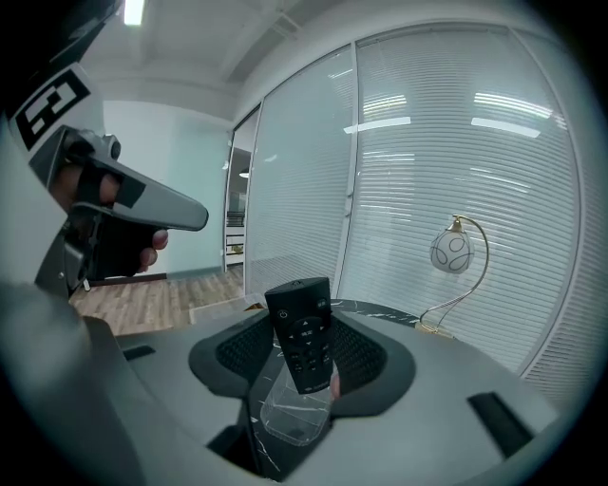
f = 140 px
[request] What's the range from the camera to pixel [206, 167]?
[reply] 1.864m, roughly.
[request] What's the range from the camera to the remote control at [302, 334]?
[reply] 0.085m, roughly.
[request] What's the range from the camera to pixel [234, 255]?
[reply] 2.834m, roughly.
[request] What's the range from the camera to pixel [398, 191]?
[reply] 0.527m, roughly.
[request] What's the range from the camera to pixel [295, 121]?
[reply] 0.916m, roughly.
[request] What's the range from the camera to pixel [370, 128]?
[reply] 0.565m, roughly.
